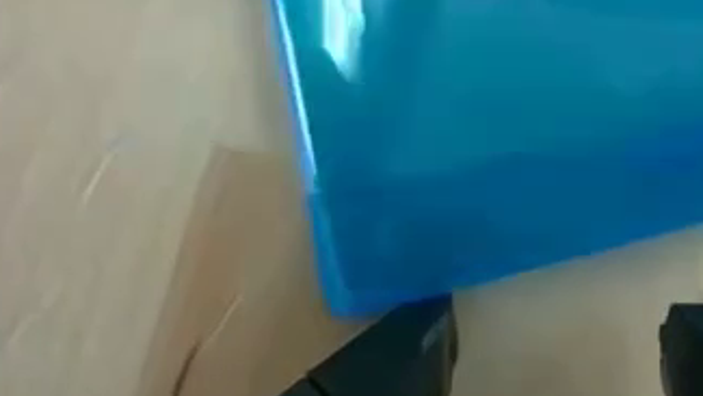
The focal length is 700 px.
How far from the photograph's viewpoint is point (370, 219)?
101 millimetres

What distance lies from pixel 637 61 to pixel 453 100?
0.028m

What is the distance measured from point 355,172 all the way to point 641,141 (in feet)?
0.139

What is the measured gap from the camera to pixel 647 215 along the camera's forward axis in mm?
99

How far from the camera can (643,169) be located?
99 mm

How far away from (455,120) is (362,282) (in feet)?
0.087

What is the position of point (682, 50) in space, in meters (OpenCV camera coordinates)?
(0.049, -0.022, 0.097)

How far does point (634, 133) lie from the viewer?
9.9cm

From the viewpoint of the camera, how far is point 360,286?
0.330ft

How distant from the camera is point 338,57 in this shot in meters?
0.100

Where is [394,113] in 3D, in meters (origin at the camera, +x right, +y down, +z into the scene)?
(0.007, -0.012, 0.101)

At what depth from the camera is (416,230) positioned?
0.331ft

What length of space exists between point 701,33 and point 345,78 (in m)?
0.053

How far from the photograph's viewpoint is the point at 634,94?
0.098 m

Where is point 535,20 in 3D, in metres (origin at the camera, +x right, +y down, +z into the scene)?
(0.027, -0.026, 0.098)

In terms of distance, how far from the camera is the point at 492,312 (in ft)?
0.336
